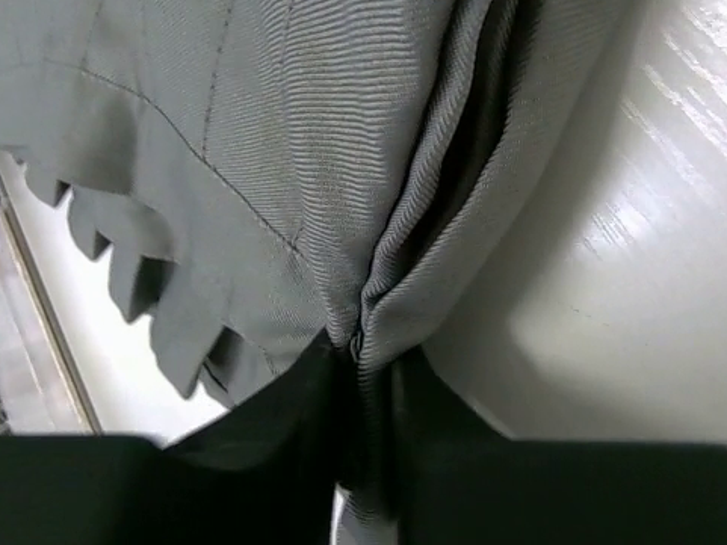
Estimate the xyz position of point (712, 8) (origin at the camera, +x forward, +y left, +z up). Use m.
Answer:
(0.080, -0.049, 0.037)

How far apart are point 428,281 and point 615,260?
1.29 inches

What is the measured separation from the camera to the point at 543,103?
88 mm

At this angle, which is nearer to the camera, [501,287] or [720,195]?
[720,195]

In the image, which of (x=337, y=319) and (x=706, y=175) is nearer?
(x=706, y=175)

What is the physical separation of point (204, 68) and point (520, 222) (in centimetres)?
9.2

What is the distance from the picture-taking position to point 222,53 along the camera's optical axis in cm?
14.3

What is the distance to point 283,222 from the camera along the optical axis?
0.468ft

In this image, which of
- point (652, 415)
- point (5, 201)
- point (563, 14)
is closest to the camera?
point (563, 14)

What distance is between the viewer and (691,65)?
0.084 metres

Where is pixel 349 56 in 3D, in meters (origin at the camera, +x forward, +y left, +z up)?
(0.095, 0.002, 0.035)

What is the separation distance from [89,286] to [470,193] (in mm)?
331

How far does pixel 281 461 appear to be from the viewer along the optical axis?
6.6 cm

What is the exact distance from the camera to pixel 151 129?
7.38 inches

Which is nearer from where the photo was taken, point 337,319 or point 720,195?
point 720,195

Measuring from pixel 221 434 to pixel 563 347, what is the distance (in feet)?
0.220

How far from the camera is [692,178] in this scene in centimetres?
8.7

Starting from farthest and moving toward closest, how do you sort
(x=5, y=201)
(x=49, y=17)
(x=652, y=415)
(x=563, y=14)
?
(x=5, y=201) → (x=49, y=17) → (x=652, y=415) → (x=563, y=14)

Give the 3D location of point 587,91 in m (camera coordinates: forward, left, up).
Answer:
(0.096, -0.037, 0.030)

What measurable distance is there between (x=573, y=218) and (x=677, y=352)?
0.029 meters

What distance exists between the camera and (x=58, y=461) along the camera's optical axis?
3.4 centimetres

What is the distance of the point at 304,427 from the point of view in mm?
83
